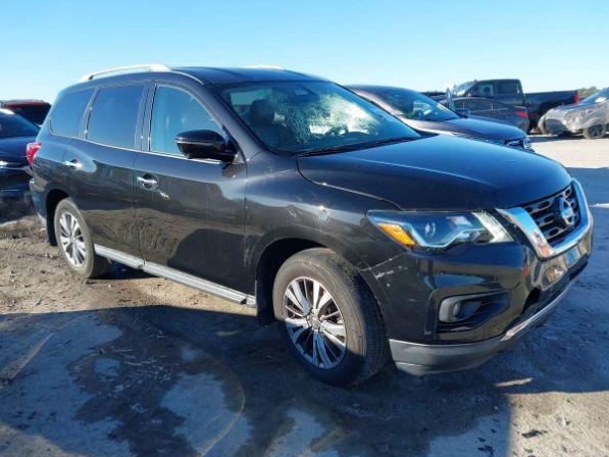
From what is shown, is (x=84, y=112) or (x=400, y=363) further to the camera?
(x=84, y=112)

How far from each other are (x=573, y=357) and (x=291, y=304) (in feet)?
5.96

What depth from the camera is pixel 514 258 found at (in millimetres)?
2586

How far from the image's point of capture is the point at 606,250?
5.28 m

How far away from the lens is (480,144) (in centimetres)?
366

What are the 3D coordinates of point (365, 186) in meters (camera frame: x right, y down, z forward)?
(0.32, -0.22, 2.82)

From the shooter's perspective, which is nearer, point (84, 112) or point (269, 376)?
point (269, 376)

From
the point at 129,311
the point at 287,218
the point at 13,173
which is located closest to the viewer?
the point at 287,218

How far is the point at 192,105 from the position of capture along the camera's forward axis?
12.4ft

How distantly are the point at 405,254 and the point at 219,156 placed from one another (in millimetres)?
1438

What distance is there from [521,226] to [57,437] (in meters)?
2.64

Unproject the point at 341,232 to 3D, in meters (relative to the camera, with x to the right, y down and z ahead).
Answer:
(0.19, 0.02, 2.81)

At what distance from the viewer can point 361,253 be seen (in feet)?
9.04

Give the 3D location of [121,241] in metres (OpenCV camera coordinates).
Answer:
(-1.50, 0.11, 4.44)

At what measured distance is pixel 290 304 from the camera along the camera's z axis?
3.28 meters

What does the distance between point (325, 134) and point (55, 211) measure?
10.6 ft

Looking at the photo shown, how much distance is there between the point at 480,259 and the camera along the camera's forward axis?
8.37 ft

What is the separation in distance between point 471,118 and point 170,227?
5742mm

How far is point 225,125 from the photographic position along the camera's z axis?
352 cm

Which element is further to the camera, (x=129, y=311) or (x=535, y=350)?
(x=129, y=311)

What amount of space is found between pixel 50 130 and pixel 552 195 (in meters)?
4.72

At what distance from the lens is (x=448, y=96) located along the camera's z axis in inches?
386

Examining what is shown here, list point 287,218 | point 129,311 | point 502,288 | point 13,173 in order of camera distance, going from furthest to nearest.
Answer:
point 13,173, point 129,311, point 287,218, point 502,288
